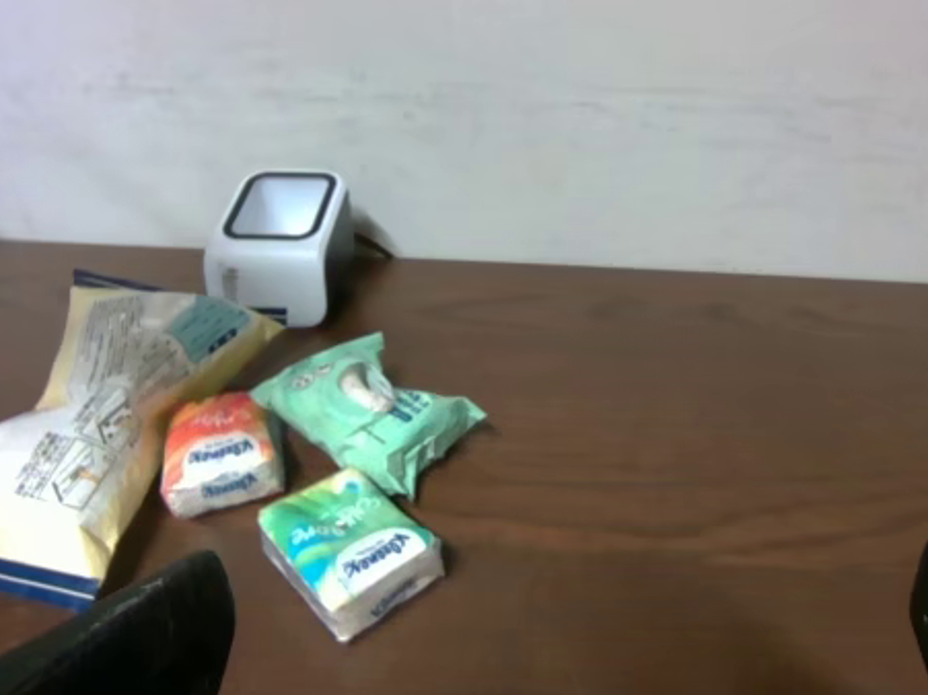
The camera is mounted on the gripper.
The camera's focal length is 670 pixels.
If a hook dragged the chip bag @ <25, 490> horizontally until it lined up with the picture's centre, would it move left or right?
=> right
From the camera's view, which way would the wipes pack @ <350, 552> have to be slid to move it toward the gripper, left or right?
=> right
